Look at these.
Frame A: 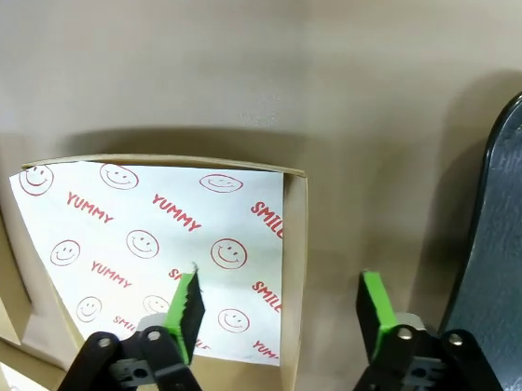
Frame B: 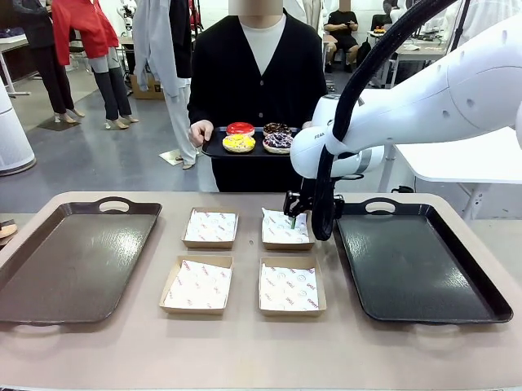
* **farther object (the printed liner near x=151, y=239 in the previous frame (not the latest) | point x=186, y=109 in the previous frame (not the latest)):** printed liner near x=151, y=239 in the previous frame (not the latest)
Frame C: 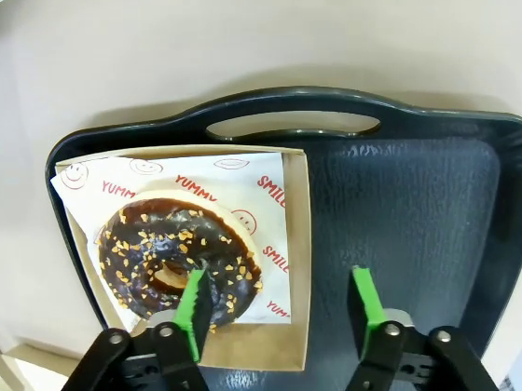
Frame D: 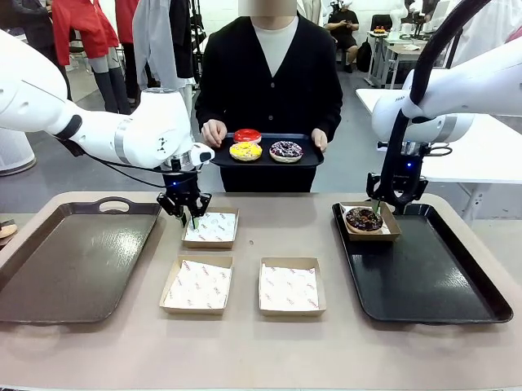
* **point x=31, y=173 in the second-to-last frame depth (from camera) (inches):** 7.8
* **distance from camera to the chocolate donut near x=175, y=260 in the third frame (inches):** 6.7
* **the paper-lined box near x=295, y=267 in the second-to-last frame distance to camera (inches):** 6.9
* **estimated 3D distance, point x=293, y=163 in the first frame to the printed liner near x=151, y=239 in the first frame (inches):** 3.2
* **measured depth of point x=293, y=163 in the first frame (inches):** 5.5
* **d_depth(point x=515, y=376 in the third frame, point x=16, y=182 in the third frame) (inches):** 39.5
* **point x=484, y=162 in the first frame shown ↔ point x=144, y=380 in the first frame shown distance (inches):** 5.3
